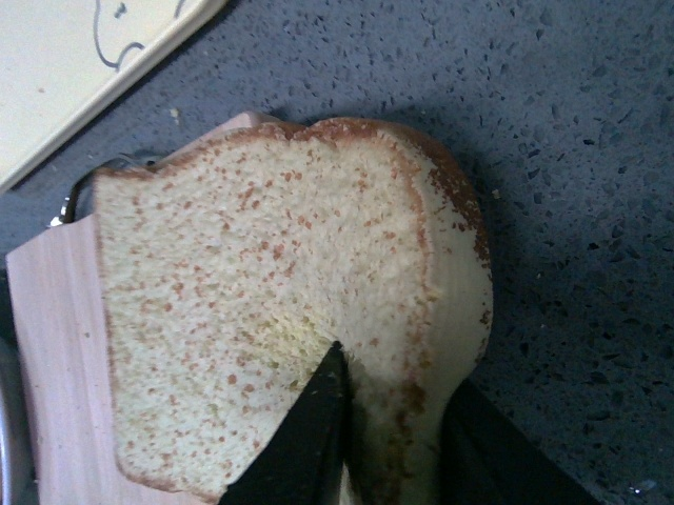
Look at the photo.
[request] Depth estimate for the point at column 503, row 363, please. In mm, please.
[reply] 107
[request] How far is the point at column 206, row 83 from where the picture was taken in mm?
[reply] 167
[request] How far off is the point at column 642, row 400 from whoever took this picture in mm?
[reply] 91
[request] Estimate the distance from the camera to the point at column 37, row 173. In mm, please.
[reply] 265
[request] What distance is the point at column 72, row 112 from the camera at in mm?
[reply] 228
